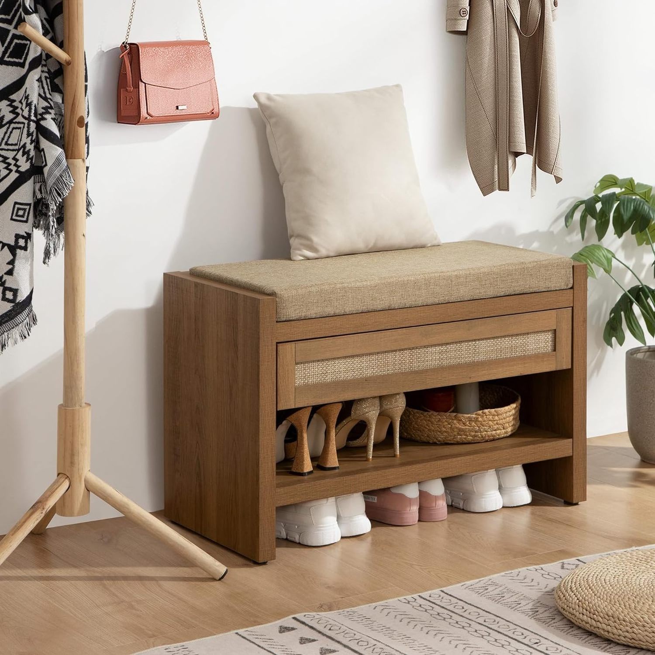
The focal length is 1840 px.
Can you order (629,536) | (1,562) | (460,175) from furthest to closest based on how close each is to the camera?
(460,175)
(629,536)
(1,562)

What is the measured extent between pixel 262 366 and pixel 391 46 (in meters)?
1.45

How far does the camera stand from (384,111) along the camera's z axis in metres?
4.90

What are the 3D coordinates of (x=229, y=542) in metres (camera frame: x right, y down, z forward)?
(-0.23, 0.51, 4.36)

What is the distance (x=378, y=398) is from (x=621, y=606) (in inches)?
46.5

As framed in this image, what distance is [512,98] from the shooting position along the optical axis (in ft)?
17.0

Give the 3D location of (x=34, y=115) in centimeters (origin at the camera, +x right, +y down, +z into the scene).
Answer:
(-60, -43, 376)

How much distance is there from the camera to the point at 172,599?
3.88 metres

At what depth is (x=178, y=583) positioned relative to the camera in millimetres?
4030

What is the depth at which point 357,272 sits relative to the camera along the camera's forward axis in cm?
437

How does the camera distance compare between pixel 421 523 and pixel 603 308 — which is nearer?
pixel 421 523

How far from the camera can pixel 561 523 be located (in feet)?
15.4

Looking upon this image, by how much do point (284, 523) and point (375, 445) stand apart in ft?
1.52

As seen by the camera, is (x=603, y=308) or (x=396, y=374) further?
(x=603, y=308)

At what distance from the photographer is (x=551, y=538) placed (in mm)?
4510

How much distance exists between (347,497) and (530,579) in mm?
632

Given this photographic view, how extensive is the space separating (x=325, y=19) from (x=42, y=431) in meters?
1.35

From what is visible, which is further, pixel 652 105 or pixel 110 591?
pixel 652 105

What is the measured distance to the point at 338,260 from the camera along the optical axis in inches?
183

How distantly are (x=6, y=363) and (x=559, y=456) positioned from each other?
1.49 m

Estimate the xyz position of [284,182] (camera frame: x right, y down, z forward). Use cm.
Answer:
(-11, -38, 475)

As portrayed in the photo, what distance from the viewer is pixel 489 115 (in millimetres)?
5256

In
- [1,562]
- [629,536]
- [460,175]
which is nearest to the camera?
[1,562]
